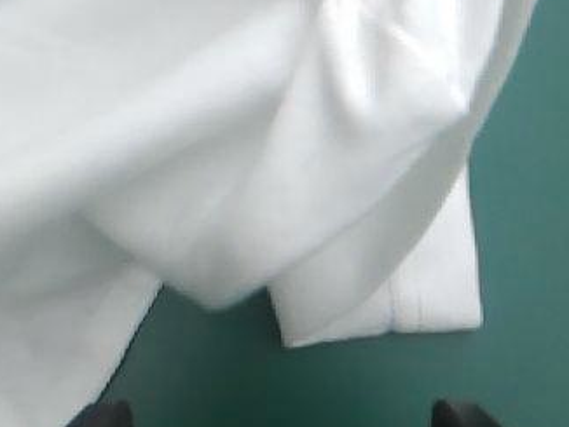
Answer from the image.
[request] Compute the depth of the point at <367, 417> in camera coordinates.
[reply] 0.202 metres.
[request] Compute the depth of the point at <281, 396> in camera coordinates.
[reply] 0.202 metres.
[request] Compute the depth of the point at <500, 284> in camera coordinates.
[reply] 0.208 metres.
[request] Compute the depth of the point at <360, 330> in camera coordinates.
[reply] 0.204 metres.
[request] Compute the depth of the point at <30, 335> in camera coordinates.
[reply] 0.197 metres.
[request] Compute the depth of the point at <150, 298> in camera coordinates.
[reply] 0.203 metres.
